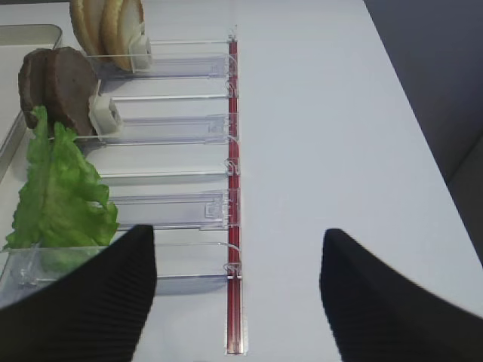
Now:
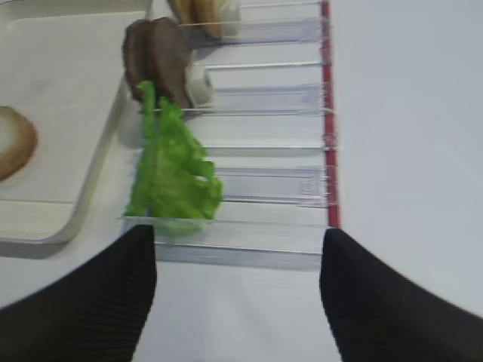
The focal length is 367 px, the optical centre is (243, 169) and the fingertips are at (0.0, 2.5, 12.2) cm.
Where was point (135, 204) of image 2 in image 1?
[19, 234]
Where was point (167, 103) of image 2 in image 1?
[61, 129]
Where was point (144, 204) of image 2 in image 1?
[33, 236]
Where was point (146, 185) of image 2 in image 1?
[35, 215]
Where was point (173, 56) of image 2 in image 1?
[76, 85]
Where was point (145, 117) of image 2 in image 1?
[34, 140]
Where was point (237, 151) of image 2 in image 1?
[142, 180]
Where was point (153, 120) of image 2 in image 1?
[43, 144]
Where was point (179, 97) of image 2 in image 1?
[80, 125]
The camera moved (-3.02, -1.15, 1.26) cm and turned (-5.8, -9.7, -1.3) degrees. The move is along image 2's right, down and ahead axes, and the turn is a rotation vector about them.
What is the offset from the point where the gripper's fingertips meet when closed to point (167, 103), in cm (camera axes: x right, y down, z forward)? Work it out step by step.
In image 1: (61, 129)
Lens distortion: small
Without the rotation = (61, 129) rotated by (5.8, 9.7, 1.3) degrees = (132, 91)
Parallax in x = 132 - 167 = -35 px
Pixels from centre = 132 - 243 = -111 px
Depth = (focal length · move right - pixels from centre · move ahead) / parallax = (367 · (-3.02) - (-111) · 1.26) / (-35) = (-1108.34 - (-139.86)) / (-35) = -968.48 / (-35) = 27.7 cm
Right of the camera = (x - centre x) · depth / focal length = (167 - 243) · 27.7 / 367 = -5.7 cm
Down from the camera = (y - centre y) · depth / focal length = (103 - 169) · 27.7 / 367 = -5.0 cm
Offset = (right, down, depth) - fingertips = (-5.7, -5.0, 27.7) - (0.0, 2.5, 12.2) = (-5.7, -7.5, 15.5) cm
Between the fingers? no
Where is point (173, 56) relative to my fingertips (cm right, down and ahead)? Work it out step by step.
In image 1: (76, 85)
Lens distortion: small
Without the rotation = (76, 85) rotated by (5.8, 9.7, 1.3) degrees = (145, 48)
Parallax in x = 145 - 173 = -28 px
Pixels from centre = 145 - 243 = -98 px
Depth = (focal length · move right - pixels from centre · move ahead) / parallax = (367 · (-3.02) - (-98) · 1.26) / (-28) = (-1108.34 - (-123.48)) / (-28) = -984.86 / (-28) = 35.2 cm
Right of the camera ≈ -6.6 cm
Down from the camera ≈ -10.7 cm
Offset = (right, down, depth) - fingertips = (-6.6, -10.7, 35.2) - (0.0, 2.5, 12.2) = (-6.6, -13.2, 23.0) cm
Between the fingers? no
